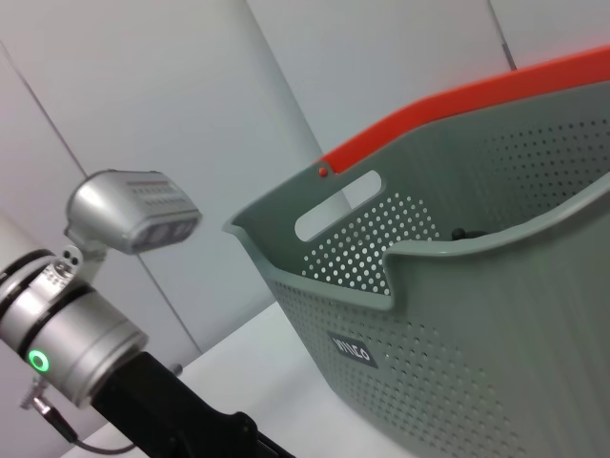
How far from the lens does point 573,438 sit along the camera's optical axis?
262mm

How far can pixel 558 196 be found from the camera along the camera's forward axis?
20.57 inches

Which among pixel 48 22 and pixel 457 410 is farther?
pixel 48 22

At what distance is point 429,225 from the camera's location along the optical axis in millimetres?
619

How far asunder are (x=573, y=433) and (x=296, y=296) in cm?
21.9

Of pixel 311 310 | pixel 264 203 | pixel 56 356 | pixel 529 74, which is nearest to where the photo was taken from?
pixel 56 356

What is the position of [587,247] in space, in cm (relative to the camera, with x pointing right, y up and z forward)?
(10.9, -0.6, 23.0)

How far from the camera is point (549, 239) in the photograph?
222 millimetres

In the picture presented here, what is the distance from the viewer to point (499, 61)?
50.9cm

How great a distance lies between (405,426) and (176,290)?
0.494 m

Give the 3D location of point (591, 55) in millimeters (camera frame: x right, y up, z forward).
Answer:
(205, 128, 427)

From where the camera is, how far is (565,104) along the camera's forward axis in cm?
46.2

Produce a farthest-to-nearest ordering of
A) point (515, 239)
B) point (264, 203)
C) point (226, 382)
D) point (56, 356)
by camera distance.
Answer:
point (226, 382), point (264, 203), point (56, 356), point (515, 239)

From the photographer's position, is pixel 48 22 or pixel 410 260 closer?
pixel 410 260

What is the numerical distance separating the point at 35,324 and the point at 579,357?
1.033 feet

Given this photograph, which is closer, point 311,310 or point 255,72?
point 311,310

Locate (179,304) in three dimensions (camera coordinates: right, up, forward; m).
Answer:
(-0.186, -0.104, 0.817)

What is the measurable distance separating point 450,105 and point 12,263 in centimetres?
40.5

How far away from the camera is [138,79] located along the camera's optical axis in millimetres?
756

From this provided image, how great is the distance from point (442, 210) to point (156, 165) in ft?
1.285

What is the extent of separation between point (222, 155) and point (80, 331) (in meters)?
0.469

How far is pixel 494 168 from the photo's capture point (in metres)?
0.556

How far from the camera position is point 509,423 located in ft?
0.937
